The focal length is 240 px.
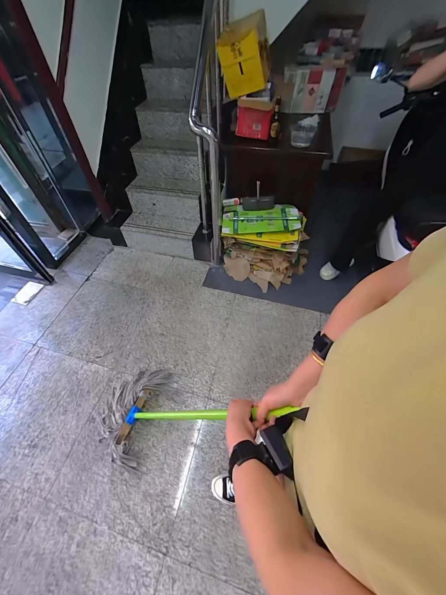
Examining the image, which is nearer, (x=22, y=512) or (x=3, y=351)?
(x=22, y=512)

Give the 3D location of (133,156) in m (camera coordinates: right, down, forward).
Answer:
(-0.751, -1.183, 1.899)

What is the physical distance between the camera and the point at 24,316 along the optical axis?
1.67 meters

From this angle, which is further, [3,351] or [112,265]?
[112,265]

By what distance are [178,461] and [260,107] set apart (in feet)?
6.57

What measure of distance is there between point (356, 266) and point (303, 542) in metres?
1.88

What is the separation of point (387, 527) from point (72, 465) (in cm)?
147.6

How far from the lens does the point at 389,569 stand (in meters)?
0.15

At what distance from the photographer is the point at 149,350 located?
1.52 m

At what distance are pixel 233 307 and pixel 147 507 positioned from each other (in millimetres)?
1126

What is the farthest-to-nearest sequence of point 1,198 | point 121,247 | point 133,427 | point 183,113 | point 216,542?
point 121,247 > point 183,113 > point 1,198 > point 133,427 > point 216,542

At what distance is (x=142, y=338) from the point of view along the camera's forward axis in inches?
62.03

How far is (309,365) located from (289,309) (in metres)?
1.31

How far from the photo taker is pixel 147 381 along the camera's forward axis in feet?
4.60

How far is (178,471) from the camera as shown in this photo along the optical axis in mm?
1192

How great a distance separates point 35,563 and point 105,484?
324mm

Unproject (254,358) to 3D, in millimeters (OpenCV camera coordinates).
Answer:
(184, 356, 1511)

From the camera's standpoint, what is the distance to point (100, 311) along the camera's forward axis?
1.68m

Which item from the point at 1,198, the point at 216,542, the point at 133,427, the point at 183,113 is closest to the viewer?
the point at 216,542

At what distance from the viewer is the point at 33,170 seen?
1.86 metres

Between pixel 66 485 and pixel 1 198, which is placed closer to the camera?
pixel 66 485

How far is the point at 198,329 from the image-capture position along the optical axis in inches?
63.63

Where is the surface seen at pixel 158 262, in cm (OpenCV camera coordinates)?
(-55.5, -31.2, 201.8)
